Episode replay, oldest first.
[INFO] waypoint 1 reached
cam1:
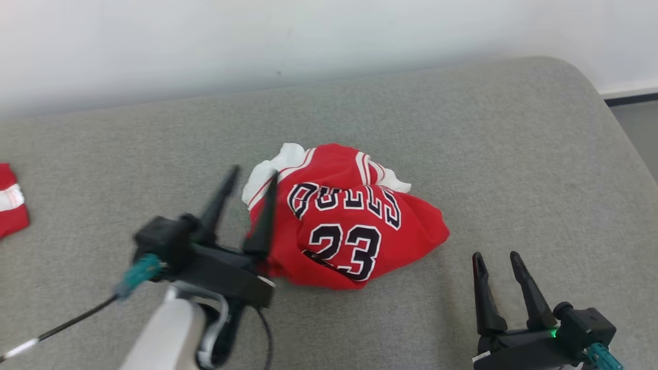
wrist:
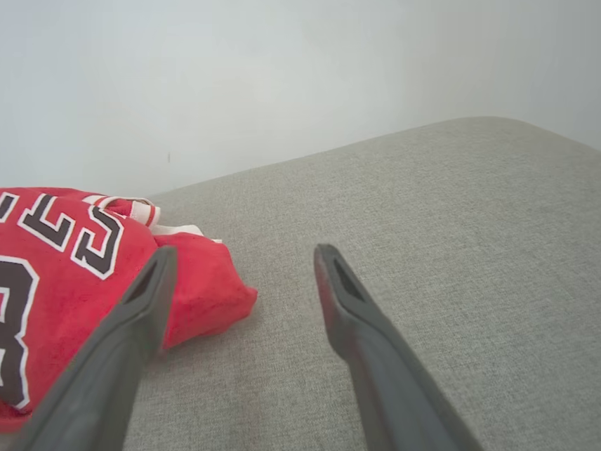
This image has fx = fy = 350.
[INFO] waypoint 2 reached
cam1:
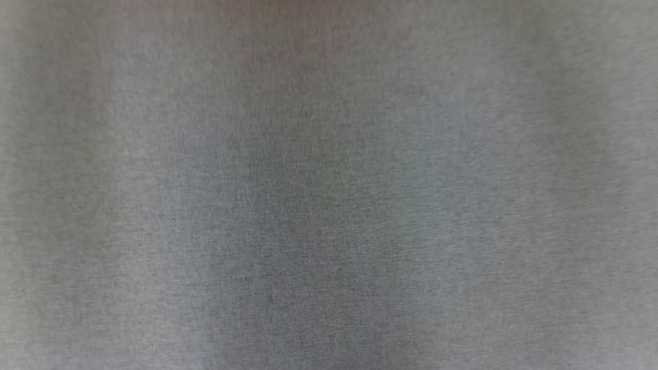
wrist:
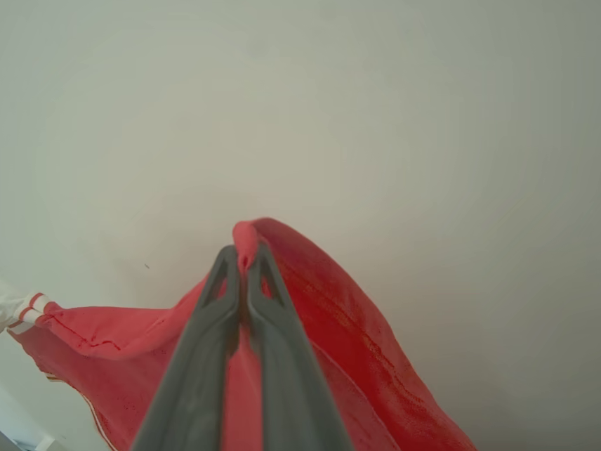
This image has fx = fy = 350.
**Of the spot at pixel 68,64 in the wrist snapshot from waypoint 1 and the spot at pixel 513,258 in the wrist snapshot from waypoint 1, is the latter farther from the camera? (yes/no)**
no

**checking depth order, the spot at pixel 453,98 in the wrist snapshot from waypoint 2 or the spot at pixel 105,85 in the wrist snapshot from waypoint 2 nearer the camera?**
the spot at pixel 453,98 in the wrist snapshot from waypoint 2

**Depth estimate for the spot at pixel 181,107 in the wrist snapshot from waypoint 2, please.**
31.7 cm

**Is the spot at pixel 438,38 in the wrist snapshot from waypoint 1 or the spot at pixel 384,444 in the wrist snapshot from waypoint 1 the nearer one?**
the spot at pixel 384,444 in the wrist snapshot from waypoint 1

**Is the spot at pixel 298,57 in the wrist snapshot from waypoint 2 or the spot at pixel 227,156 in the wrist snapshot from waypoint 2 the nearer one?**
the spot at pixel 298,57 in the wrist snapshot from waypoint 2

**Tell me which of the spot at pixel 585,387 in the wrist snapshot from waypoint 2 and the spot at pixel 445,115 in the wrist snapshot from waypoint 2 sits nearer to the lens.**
the spot at pixel 445,115 in the wrist snapshot from waypoint 2

